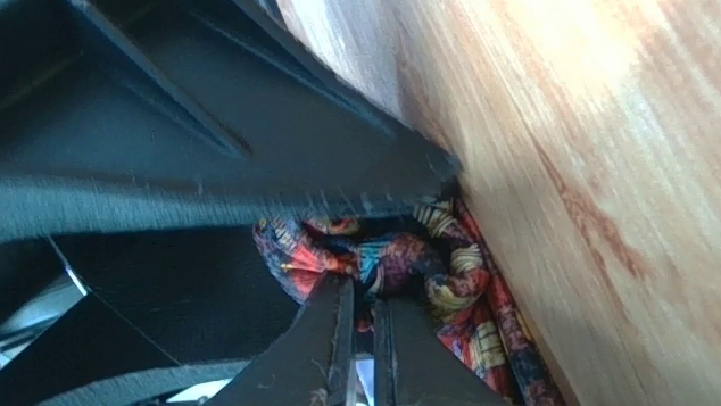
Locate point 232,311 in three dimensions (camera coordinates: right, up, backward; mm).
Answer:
(-31, -26, -178)

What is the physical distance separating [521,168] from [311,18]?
16.5cm

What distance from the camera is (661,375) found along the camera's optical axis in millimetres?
81

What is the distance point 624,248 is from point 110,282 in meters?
0.138

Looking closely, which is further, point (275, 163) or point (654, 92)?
point (275, 163)

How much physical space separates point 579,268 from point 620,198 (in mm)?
20

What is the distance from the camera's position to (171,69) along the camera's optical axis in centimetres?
13.9

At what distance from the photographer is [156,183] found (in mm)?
123

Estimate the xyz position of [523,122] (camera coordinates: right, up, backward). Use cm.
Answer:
(2.1, 1.0, -9.5)

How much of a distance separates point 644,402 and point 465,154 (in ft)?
0.173

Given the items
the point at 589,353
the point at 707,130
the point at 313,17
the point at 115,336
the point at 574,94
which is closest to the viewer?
the point at 707,130

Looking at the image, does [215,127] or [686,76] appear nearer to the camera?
[686,76]

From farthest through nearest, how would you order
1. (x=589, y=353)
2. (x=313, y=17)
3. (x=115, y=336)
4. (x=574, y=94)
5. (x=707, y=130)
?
(x=313, y=17), (x=115, y=336), (x=589, y=353), (x=574, y=94), (x=707, y=130)

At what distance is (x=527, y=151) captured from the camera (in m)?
0.098

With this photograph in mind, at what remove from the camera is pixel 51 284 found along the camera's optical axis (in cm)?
18.3

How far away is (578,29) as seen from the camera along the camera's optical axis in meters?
0.072

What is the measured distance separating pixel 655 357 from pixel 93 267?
0.466 feet

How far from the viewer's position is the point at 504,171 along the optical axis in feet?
0.358

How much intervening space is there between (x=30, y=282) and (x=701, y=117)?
16.1 cm

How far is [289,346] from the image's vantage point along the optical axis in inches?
3.97

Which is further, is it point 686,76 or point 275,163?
point 275,163

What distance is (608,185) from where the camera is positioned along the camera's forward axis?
0.078 meters

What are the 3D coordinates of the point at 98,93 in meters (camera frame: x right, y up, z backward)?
(-0.049, 0.020, -0.137)
